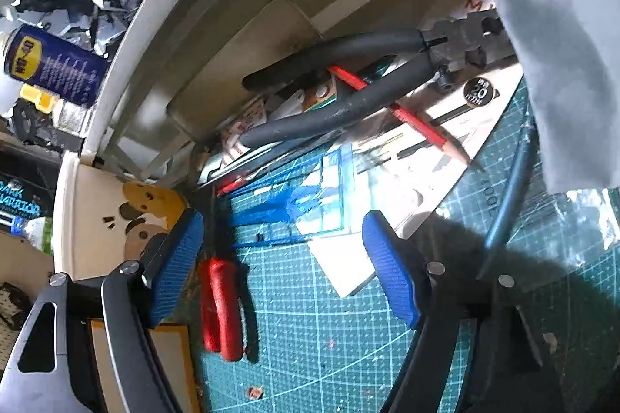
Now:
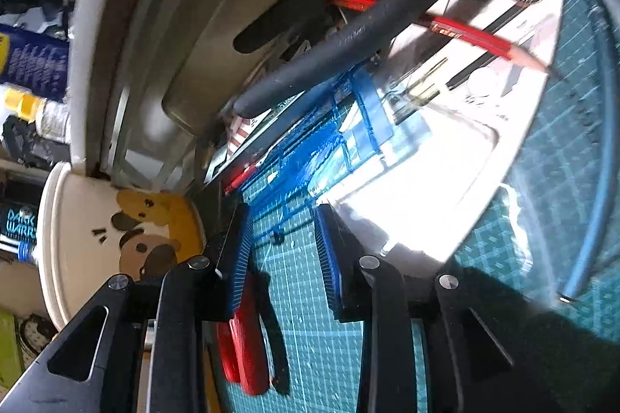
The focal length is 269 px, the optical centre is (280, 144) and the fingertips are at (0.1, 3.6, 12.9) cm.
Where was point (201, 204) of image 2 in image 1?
[193, 200]
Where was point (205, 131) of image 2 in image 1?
[203, 138]
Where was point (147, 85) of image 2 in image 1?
[153, 89]
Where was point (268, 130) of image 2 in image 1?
[260, 155]
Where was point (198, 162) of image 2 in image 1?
[193, 164]
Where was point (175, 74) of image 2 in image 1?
[182, 87]
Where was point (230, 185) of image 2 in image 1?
[222, 190]
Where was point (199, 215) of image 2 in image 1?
[190, 209]
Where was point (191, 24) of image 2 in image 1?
[202, 47]
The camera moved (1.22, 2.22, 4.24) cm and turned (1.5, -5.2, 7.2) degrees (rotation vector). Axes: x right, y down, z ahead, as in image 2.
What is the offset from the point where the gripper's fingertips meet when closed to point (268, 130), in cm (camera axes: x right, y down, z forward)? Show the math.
In image 1: (260, 155)
Lens distortion: small
Without the rotation = (260, 155) rotated by (-1.5, 5.2, -7.2) degrees = (286, 163)
Shift in y = 163 - 130 = 33 px
Pixels from centre = 163 - 144 = 19 px
Depth = (focal length * move down - pixels from centre * move ahead) / shift = (269 * 2.22 - 19 * 4.24) / 33 = (597.18 - 80.56) / 33 = 516.62 / 33 = 15.7 cm
Right of the camera = (x - centre x) * depth / focal length = (268 - 280) * 15.7 / 269 = -0.7 cm
Down from the camera = (y - centre y) * depth / focal length = (130 - 144) * 15.7 / 269 = -0.8 cm
From the fingertips = (right, down, depth) - fingertips = (-0.7, -0.8, 15.7) - (0.1, 3.6, 12.9) = (-0.8, -4.4, 2.8) cm
Would closing now pinch that exact spot? no
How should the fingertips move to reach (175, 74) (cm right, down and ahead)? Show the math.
In image 1: (182, 87)
Lens distortion: too large to triangulate
Estimated depth ~ 22.5 cm
Right of the camera ~ -9.5 cm
Down from the camera ~ -6.4 cm
From the fingertips = (right, down, depth) - fingertips = (-9.5, -6.4, 22.5) - (0.1, 3.6, 12.9) = (-9.6, -10.0, 9.6) cm
Would closing now pinch that exact spot? no
